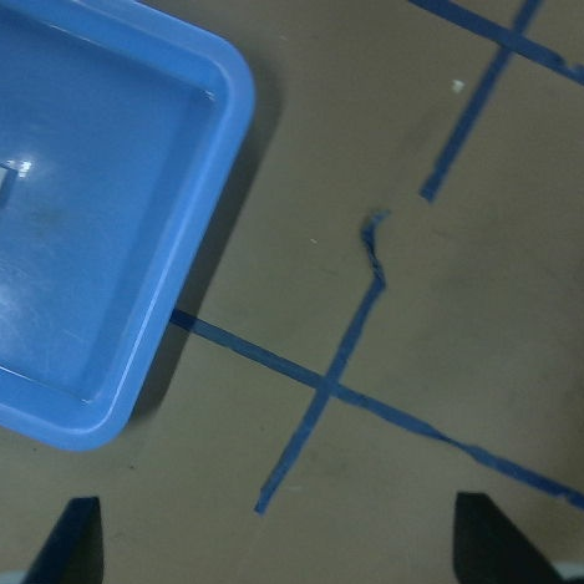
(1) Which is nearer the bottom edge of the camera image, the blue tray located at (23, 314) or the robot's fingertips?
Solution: The robot's fingertips are nearer the bottom of the camera image than the blue tray located at (23, 314).
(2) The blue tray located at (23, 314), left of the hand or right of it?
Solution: Hmm, left.
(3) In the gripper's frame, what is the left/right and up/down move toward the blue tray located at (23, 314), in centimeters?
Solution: It's 15.0 cm to the left and 2.3 cm up in the gripper's frame.
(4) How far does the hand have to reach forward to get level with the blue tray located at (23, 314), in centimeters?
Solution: About 22.6 cm along the axis.
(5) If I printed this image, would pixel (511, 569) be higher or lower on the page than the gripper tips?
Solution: In the image, pixel (511, 569) appears lower than the gripper tips.
